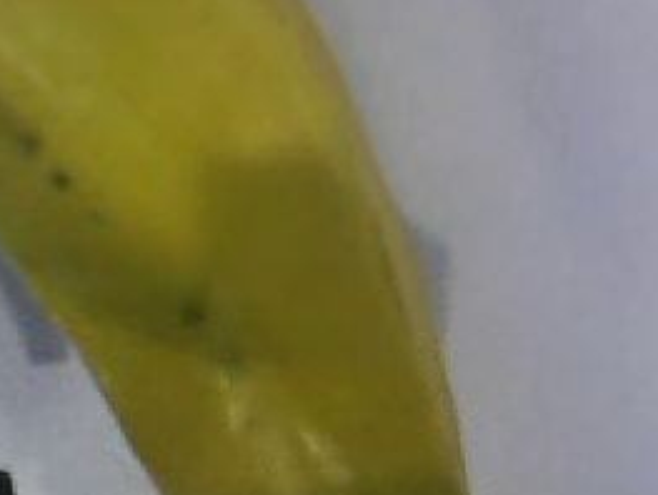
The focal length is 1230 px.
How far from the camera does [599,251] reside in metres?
0.153

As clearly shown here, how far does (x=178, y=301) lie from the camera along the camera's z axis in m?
0.101

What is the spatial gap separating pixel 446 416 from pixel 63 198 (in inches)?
1.69

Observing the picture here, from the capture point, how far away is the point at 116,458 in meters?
0.151

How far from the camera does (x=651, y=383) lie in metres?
0.163

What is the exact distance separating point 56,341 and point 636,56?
7.6cm

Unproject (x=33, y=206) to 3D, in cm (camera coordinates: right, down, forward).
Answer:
(-2.4, -0.3, 9.9)

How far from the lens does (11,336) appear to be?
14.3 cm

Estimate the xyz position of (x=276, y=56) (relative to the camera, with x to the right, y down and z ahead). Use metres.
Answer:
(-0.004, -0.015, 0.098)

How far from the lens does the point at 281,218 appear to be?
0.100 meters

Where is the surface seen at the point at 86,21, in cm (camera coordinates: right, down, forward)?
(-1.8, -1.7, 9.2)

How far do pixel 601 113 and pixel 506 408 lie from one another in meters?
0.041

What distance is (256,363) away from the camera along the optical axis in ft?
0.342

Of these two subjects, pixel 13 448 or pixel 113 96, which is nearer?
pixel 113 96

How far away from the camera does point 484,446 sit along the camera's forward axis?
162 millimetres

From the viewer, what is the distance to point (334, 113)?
10.3 centimetres

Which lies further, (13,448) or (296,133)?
(13,448)
